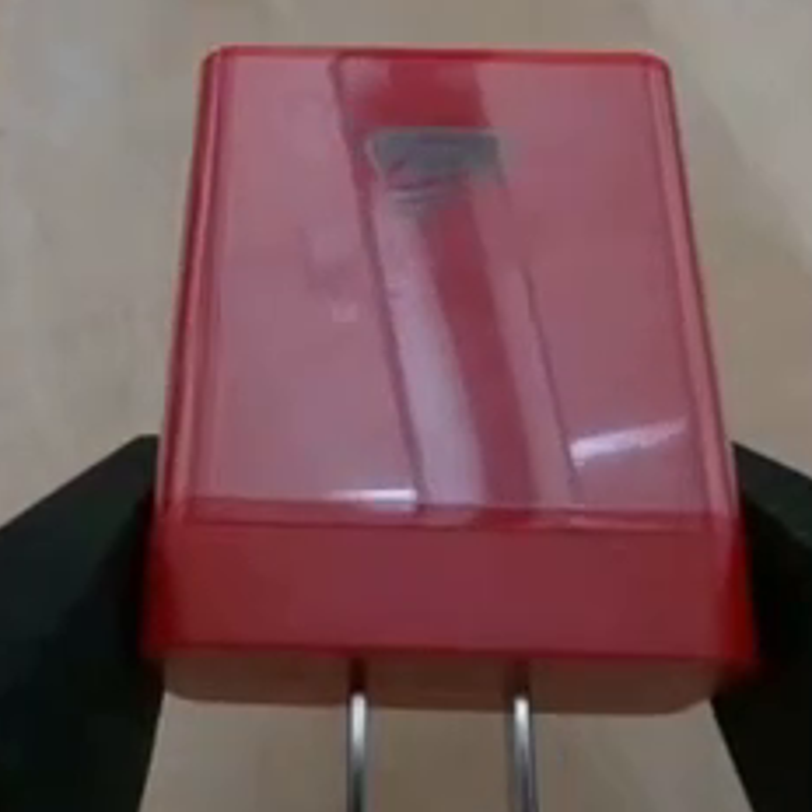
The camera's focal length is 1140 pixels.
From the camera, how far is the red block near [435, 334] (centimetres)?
9.1 cm.

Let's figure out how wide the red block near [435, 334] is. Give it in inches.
1.7 in.

